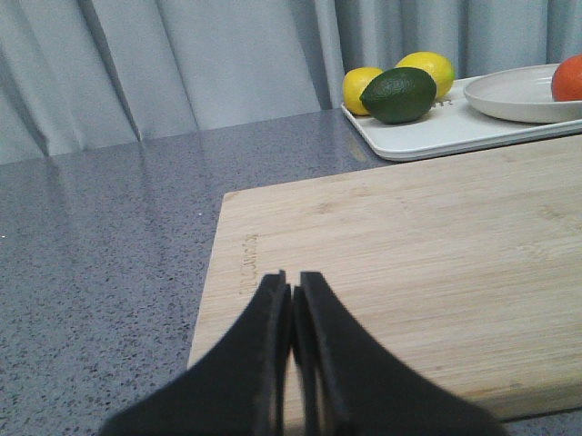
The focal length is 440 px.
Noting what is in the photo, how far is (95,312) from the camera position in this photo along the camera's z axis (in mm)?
278

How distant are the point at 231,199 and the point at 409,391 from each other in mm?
308

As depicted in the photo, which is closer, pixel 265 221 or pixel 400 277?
pixel 400 277

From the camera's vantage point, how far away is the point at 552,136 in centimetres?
42.9

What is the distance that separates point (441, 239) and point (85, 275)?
0.810 ft

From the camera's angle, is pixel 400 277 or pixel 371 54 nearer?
pixel 400 277

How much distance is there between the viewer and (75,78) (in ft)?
2.035

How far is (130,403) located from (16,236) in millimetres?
278

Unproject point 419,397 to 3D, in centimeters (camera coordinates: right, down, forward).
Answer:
(1.8, 2.8, 6.4)

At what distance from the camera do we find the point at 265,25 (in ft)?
2.046

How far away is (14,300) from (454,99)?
0.543 m

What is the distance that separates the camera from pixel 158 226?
38.2 cm

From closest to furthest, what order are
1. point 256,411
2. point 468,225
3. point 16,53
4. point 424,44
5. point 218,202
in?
point 256,411 → point 468,225 → point 218,202 → point 16,53 → point 424,44

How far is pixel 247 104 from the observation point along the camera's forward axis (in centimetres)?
66.9

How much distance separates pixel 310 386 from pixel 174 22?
61.1cm

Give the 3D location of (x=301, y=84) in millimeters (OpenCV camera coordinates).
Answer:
(14, -170, 664)

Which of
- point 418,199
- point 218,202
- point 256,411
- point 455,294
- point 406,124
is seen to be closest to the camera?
point 256,411

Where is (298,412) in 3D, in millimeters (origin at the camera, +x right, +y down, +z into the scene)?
(2, 71, 147)

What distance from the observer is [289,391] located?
0.475 ft

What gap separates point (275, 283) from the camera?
11.4 centimetres

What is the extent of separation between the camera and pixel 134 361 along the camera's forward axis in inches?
9.07

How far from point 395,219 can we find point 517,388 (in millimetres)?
141

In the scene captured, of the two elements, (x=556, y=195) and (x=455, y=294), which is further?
(x=556, y=195)
